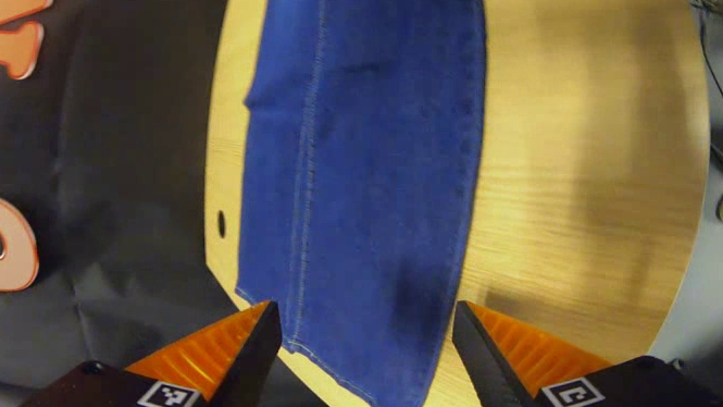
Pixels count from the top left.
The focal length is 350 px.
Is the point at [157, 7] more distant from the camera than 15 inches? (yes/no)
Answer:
yes
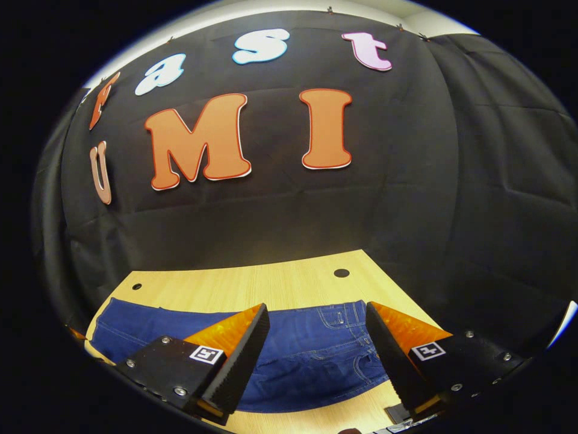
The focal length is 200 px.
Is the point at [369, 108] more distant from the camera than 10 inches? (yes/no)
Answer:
yes
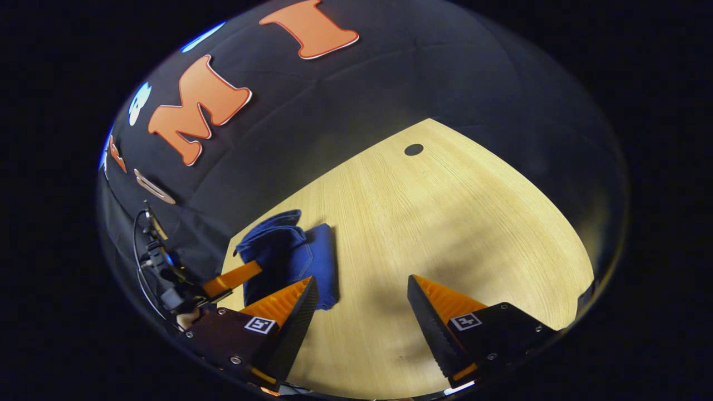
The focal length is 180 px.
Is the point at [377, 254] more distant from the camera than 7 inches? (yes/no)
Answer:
yes
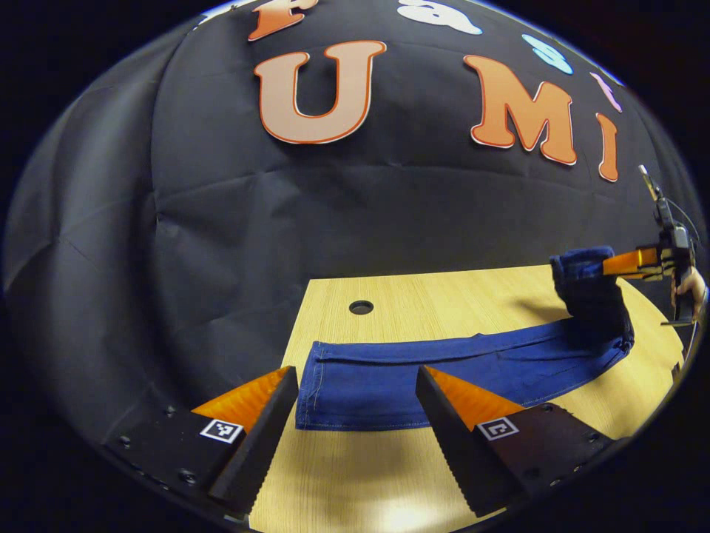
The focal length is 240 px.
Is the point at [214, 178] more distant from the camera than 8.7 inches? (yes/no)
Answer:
yes
